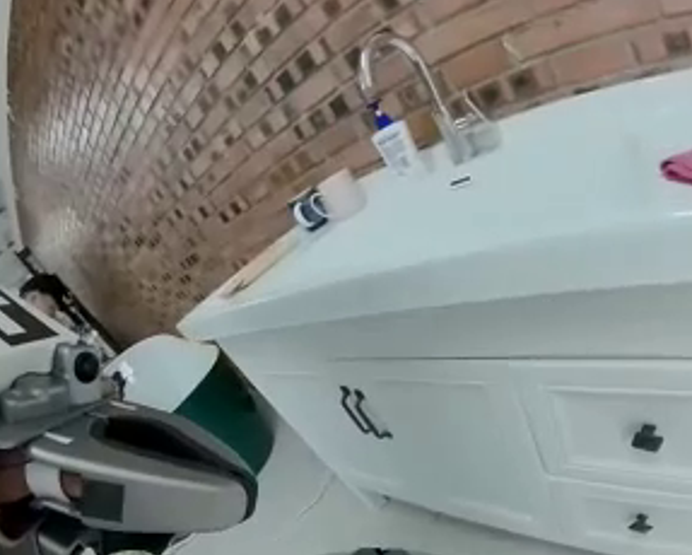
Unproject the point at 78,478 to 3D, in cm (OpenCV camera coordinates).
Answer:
(-12.8, 8.4, 13.3)

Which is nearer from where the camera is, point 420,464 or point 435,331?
point 435,331

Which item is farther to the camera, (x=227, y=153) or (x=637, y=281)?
(x=227, y=153)

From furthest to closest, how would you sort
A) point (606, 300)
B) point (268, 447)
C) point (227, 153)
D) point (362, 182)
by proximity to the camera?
point (268, 447)
point (227, 153)
point (362, 182)
point (606, 300)

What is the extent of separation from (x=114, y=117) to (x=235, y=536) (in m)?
1.916

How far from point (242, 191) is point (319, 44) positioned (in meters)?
0.611

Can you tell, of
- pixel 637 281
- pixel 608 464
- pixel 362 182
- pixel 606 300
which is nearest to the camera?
pixel 637 281

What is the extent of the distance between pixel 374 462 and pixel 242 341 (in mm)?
394

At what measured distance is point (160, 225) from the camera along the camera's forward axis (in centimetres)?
186.6

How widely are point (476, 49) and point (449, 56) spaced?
0.058 m

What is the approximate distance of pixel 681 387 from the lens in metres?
0.250

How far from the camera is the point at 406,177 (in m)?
0.826

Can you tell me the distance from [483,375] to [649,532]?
389 mm

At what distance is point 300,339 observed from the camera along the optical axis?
1.992 ft

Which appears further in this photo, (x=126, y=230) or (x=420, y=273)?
(x=126, y=230)

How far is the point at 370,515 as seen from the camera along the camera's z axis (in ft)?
3.144

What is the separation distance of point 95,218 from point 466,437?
281.2 cm

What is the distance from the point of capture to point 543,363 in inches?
13.43

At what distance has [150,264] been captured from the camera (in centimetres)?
221.8

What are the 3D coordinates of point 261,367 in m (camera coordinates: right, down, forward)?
(-0.188, 0.192, 0.776)

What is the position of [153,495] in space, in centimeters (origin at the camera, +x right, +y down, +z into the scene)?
(-9.3, 9.5, 14.0)

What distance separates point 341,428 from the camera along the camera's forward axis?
72.6cm

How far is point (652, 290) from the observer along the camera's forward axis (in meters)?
0.239
